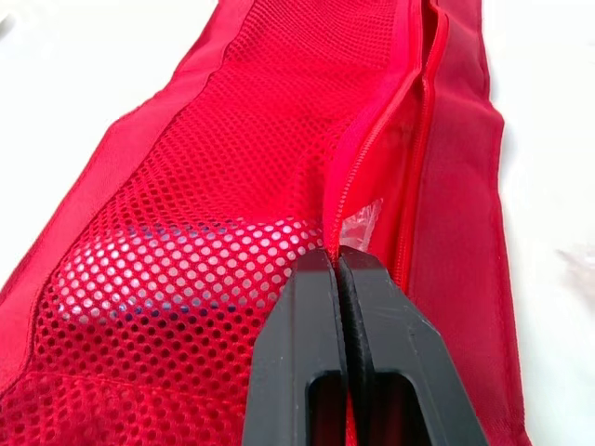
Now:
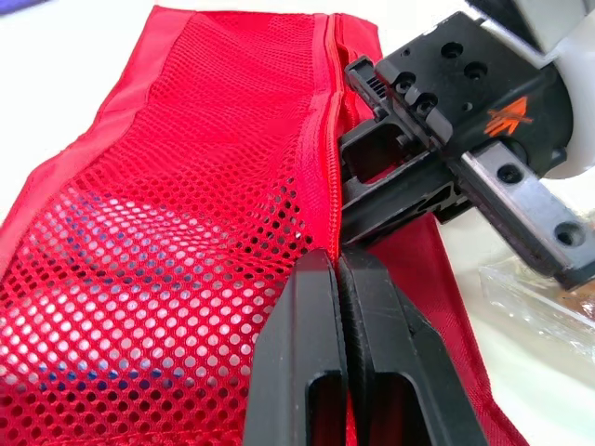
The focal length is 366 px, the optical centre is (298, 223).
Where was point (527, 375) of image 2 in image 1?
out of view
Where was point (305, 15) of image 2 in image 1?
out of view
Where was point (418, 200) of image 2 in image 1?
moved
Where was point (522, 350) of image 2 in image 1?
out of view
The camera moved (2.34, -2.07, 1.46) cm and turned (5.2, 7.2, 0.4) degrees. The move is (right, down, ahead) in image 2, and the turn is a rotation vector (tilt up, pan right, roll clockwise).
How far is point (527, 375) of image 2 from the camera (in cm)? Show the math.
Same point in image 1: out of view, so can't triangulate
Depth ≈ 12.2 cm
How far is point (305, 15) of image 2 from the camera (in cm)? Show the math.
Same point in image 1: out of view, so can't triangulate
Depth ≈ 25.6 cm
